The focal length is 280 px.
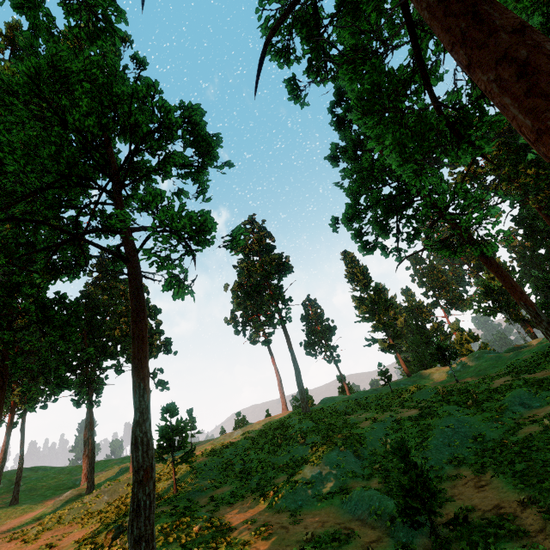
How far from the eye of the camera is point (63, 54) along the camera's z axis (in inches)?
248

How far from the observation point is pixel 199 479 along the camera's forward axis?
2192cm

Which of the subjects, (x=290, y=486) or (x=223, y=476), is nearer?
(x=290, y=486)

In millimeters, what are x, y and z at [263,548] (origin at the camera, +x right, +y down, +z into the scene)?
(-491, 11586, 11641)

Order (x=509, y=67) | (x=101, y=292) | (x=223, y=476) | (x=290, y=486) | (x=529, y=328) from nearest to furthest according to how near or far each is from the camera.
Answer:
1. (x=509, y=67)
2. (x=290, y=486)
3. (x=223, y=476)
4. (x=101, y=292)
5. (x=529, y=328)

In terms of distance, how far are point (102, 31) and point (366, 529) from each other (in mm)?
20520

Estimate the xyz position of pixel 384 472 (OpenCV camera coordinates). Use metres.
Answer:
(6.30, 11.35, 15.82)

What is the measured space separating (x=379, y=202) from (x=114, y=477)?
41229mm

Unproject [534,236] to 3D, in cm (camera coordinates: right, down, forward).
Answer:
(4765, -701, 5041)

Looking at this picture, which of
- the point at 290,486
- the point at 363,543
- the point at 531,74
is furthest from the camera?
the point at 290,486

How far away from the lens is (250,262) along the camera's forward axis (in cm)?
4022

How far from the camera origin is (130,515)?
22.2 ft

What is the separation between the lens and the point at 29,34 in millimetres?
7703

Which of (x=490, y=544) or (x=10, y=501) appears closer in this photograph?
(x=490, y=544)

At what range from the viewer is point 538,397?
18.2 metres

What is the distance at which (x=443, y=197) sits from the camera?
480 inches

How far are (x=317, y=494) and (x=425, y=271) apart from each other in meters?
58.3

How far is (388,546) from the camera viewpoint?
10.2 metres

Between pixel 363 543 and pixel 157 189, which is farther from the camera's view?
pixel 363 543

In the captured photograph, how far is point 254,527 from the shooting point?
44.5 feet

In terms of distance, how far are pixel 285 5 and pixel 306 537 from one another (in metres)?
18.3

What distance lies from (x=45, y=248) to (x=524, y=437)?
2304 centimetres

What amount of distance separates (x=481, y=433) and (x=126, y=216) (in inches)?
855
